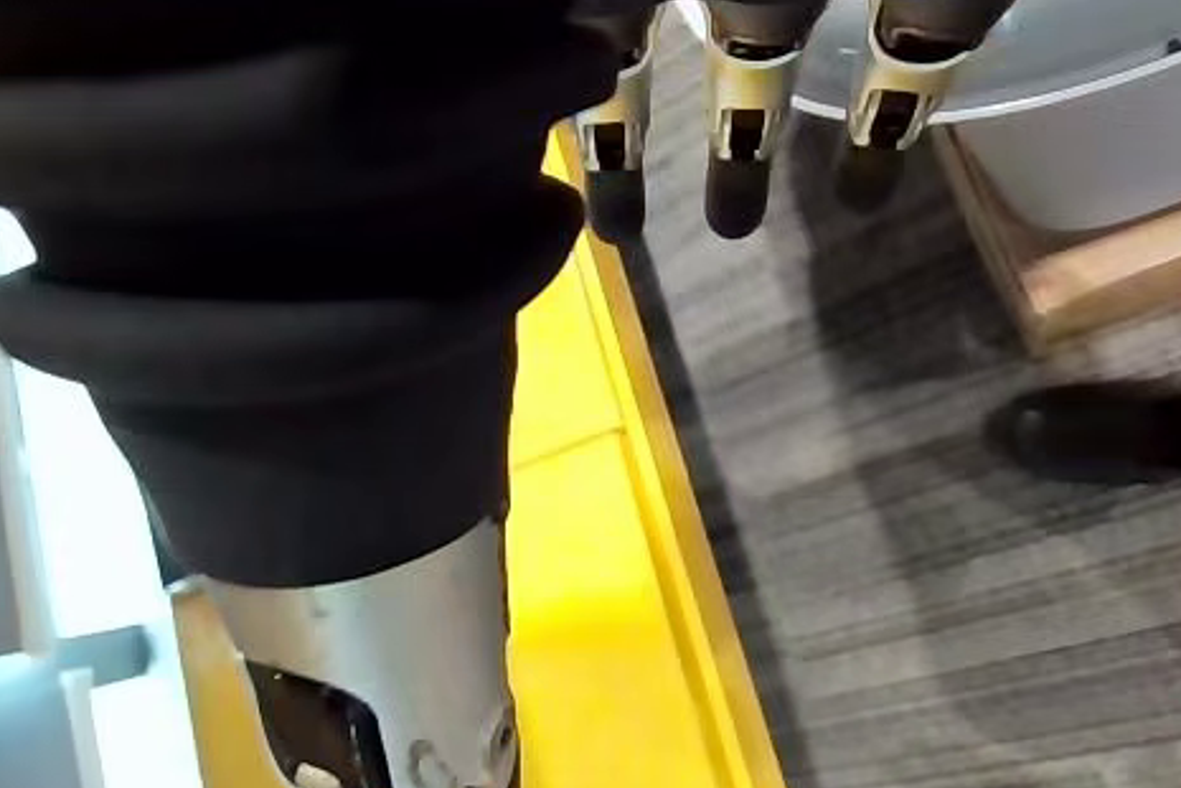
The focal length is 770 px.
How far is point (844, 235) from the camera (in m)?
0.617
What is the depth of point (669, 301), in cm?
68.4
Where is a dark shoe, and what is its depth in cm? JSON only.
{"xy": [1083, 430], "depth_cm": 51.8}
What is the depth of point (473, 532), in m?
0.066
